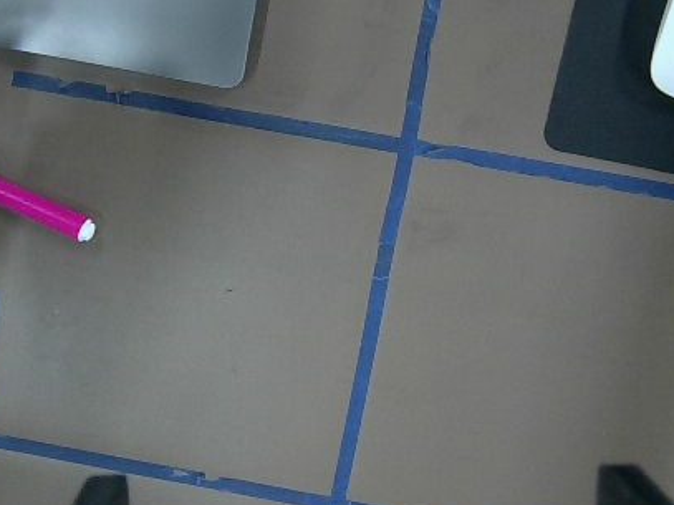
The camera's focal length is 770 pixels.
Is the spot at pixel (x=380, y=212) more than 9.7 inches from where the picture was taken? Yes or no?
yes
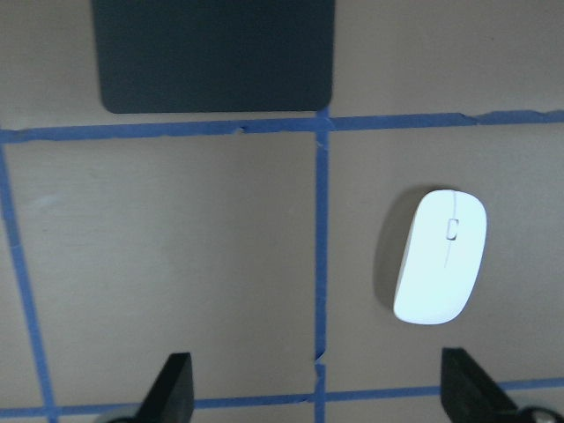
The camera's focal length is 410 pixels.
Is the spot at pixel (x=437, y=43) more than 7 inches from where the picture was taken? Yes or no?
yes
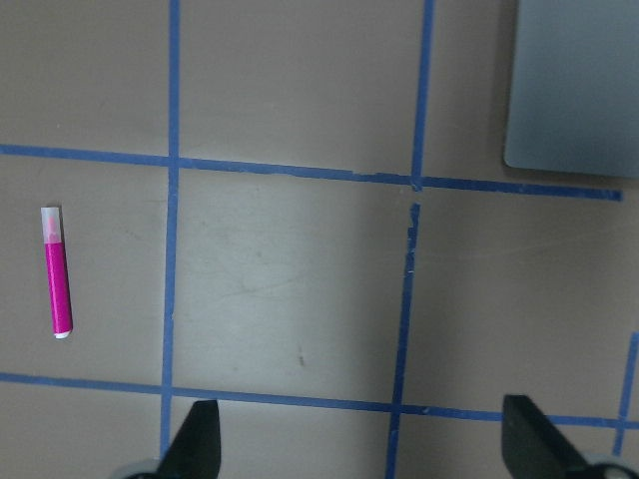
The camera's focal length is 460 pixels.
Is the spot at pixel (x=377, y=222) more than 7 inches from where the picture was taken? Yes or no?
yes
